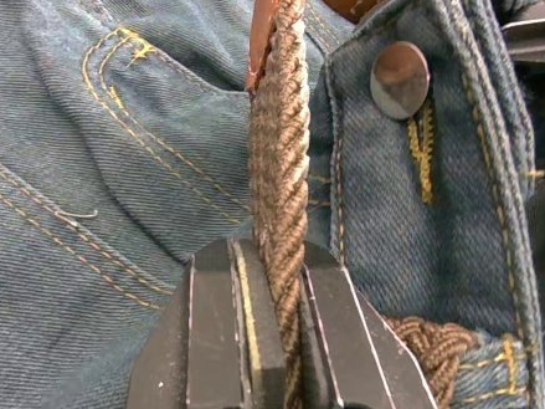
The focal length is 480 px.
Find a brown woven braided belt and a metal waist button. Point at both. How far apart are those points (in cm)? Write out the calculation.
Brown woven braided belt: pixel (278, 157), depth ~ 7.7 cm
Metal waist button: pixel (399, 78), depth ~ 10.1 cm
Difference in the image plane ~ 3.4 cm
Depth difference = 10.1 - 7.7 = 2.4 cm
Straight-line distance = sqrt(difference in the image plane**2 + depth difference**2) = sqrt(3.4**2 + 2.4**2) = 4.2 cm
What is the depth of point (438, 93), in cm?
9.5
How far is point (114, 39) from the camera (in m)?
0.176
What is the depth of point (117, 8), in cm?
18.3
